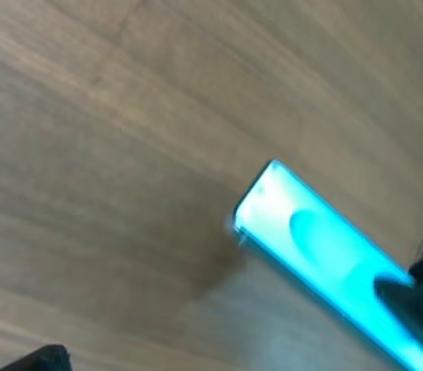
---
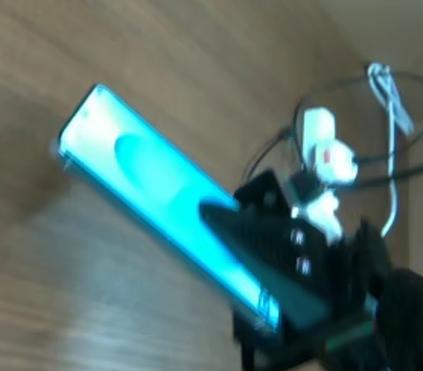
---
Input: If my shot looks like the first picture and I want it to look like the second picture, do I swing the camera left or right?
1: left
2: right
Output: 2
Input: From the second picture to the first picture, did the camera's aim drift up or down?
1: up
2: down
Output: 1
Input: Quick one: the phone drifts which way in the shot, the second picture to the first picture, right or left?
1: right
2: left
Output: 1
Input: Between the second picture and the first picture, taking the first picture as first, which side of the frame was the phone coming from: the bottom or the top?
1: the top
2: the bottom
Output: 2
